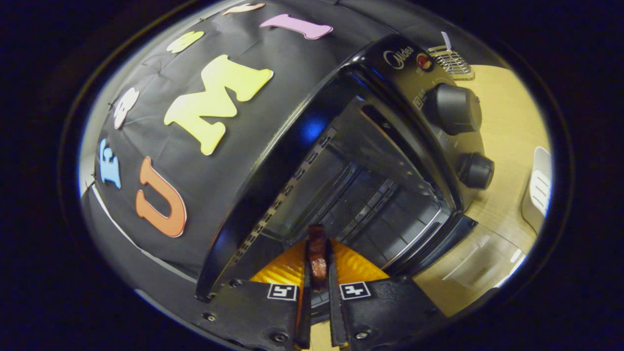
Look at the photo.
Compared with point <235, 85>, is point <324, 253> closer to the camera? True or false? true
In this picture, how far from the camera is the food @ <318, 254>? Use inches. 3.7 in
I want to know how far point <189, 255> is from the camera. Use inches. 15.6 in
